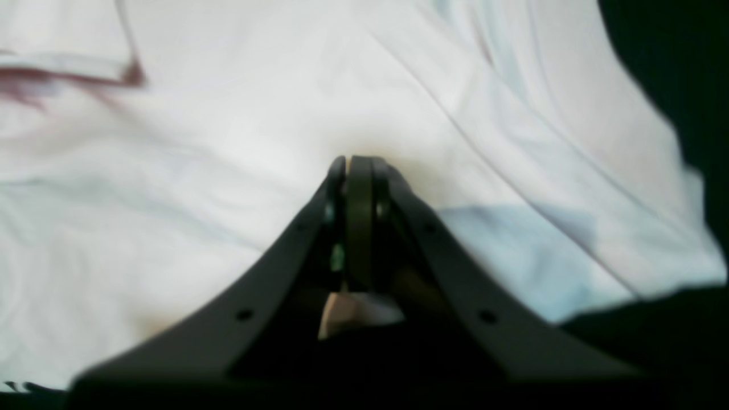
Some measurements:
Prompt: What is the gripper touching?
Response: White cloth

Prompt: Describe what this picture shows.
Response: A black gripper reaches in from the bottom of the view to a crumpled white cloth lying on a dark surface.

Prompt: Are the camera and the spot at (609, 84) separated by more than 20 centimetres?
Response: no

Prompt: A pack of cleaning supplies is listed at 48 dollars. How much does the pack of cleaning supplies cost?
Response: 48 dollars

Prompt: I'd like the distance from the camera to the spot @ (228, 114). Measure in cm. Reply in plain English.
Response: About 13.3 centimetres from the camera.

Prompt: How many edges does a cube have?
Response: A cube has 12 edges.

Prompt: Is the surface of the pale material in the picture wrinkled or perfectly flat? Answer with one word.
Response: Wrinkled

